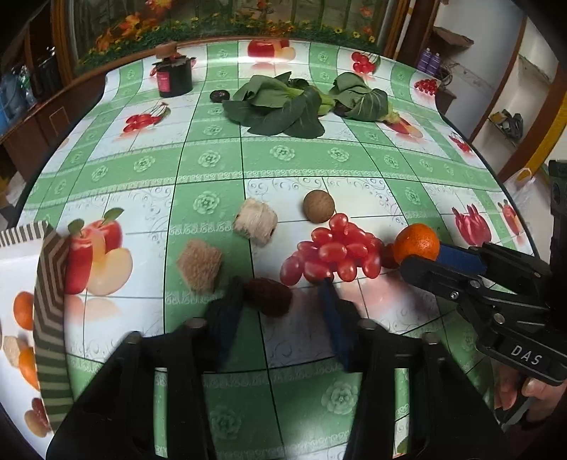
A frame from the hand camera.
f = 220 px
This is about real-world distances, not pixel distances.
The vector from the spot at pixel (353, 312) to the spot at pixel (425, 117) has a length of 48.3 centimetres.
The spot at pixel (316, 197) appears at a camera distance of 14.6 centimetres.
Straight-line distance, the dark red fruit at pixel (269, 295) to the spot at pixel (255, 341): 2.8 centimetres.
The estimated depth of the spot at pixel (344, 136) from the camera is 23.4 centimetres.
Comparing the dark red fruit at pixel (269, 295) and the table at pixel (213, 159), the smaller distance from the camera belongs to the dark red fruit.
Measured from the camera, the spot at pixel (255, 341) is 11.3 centimetres away.
From the viewpoint of this photo, the spot at pixel (382, 186) is 19.4 centimetres away.
